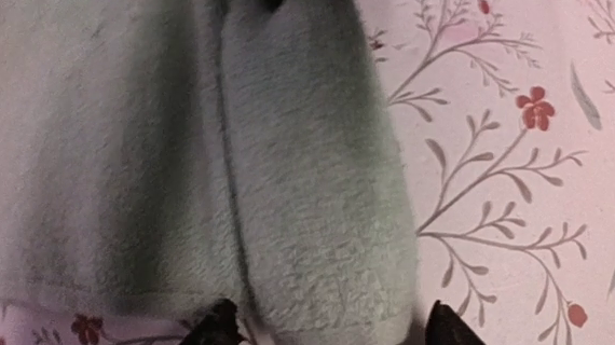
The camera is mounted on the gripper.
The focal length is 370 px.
How far must I translate sideways so my jaws align with the towel located at <194, 152> in millimeters?

Centering the tool tip on the towel located at <194, 152> calls for a sideways translation of 41 mm to the left.

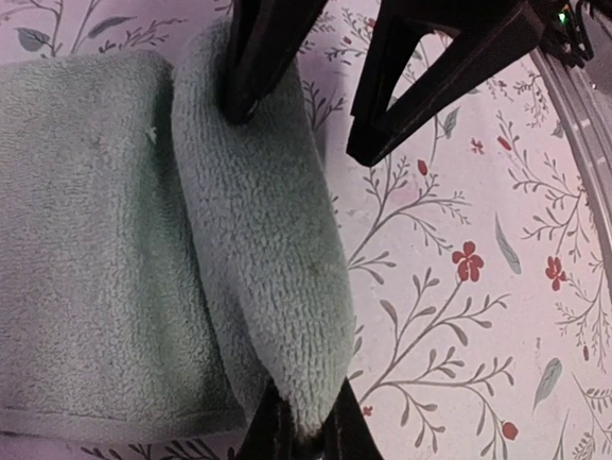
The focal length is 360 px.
How far must I translate sideways so my jaws align with the green towel located at <102, 342> in millimeters?

Centering the tool tip on the green towel located at <102, 342> calls for a sideways translation of 58 mm to the left.

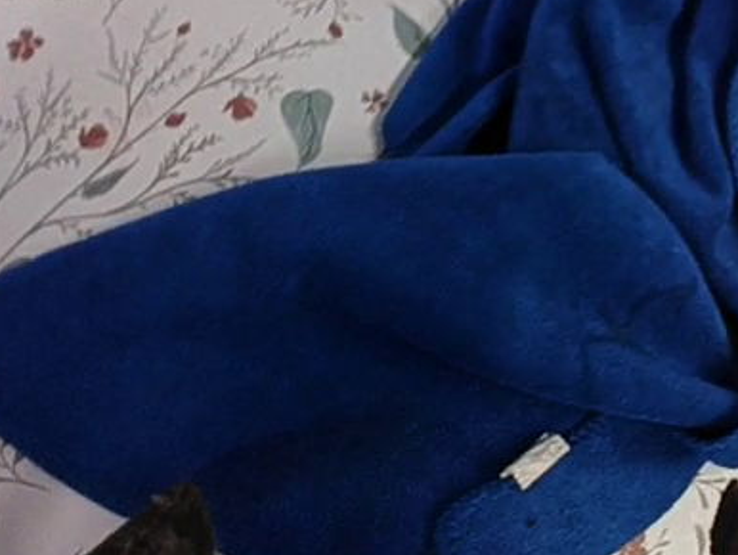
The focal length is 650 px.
How far must I translate sideways so my jaws align with the white tag in millimeters?

Centering the tool tip on the white tag calls for a sideways translation of 27 mm to the right.

